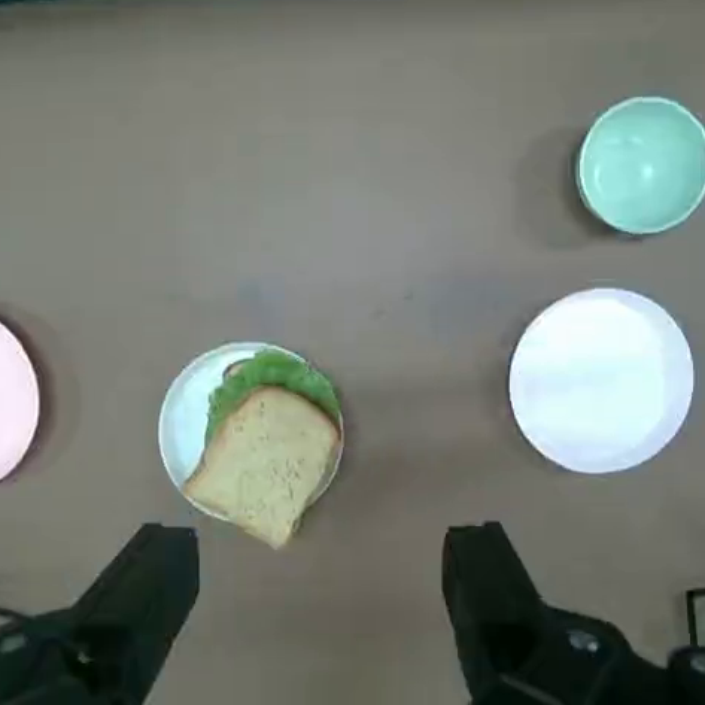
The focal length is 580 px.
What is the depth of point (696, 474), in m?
0.598
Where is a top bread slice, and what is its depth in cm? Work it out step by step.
Location: (272, 452)
Opposite edges: (231, 520), (304, 398)
Apparent size = √((304 − 231)² + (520 − 398)²) = 142 px
Real size ≈ 13.8 cm
Depth = focal length × real size ÷ apparent size = 580 × 13.8 ÷ 142 = 56.4 cm
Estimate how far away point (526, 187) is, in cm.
57.5
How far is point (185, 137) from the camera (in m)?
0.574
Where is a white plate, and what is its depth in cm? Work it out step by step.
Location: (602, 365)
Opposite edges: (602, 289), (602, 473)
Apparent size = 473 − 289 = 184 px
Real size ≈ 18.6 cm
Depth = focal length × real size ÷ apparent size = 580 × 18.6 ÷ 184 = 58.6 cm
